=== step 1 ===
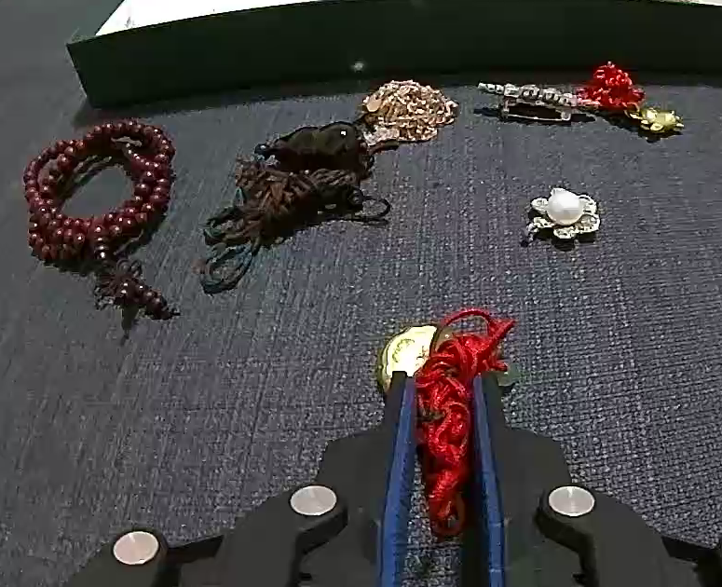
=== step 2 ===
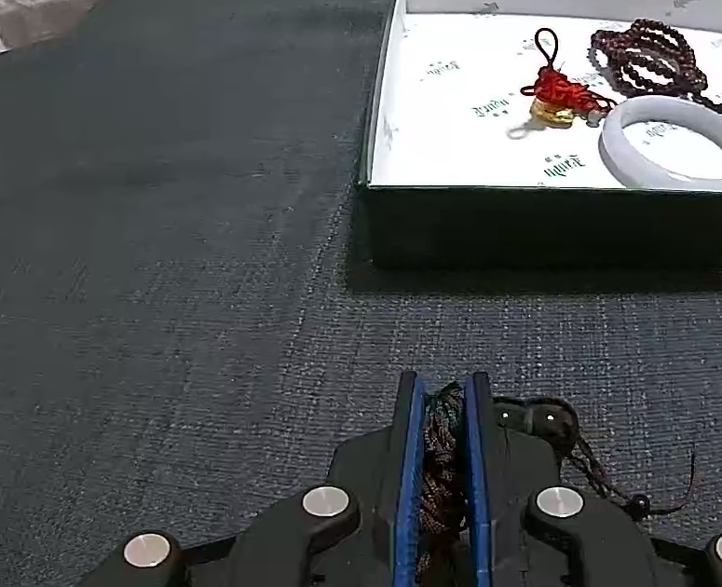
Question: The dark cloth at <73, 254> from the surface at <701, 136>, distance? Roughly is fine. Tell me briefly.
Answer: About 269mm apart.

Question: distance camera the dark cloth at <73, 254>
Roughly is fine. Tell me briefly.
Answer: Estimated at 205mm.

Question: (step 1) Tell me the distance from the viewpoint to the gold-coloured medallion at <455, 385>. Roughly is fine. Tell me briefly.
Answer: Estimated at 123mm.

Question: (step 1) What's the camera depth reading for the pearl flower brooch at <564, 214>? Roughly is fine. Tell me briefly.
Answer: Around 156mm.

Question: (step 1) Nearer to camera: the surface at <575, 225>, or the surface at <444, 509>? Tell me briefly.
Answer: The surface at <444, 509> is nearer the lens.

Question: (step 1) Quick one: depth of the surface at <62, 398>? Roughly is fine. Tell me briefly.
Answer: It's roughly 141mm from the lens.

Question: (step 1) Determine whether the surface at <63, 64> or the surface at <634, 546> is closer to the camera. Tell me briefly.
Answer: Should be the surface at <634, 546>.

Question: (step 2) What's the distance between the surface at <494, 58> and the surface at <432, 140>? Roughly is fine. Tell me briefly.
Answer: Approximately 80mm.

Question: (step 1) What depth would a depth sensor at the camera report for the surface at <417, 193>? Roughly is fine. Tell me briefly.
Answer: 176mm.

